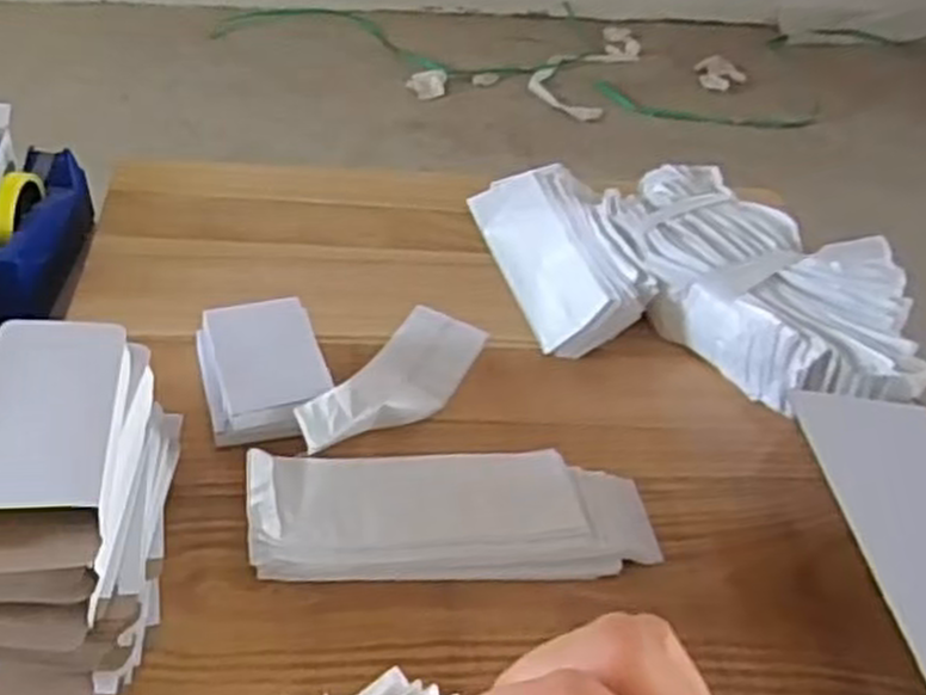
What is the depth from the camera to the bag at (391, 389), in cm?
82.9
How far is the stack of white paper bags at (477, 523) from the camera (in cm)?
72.3
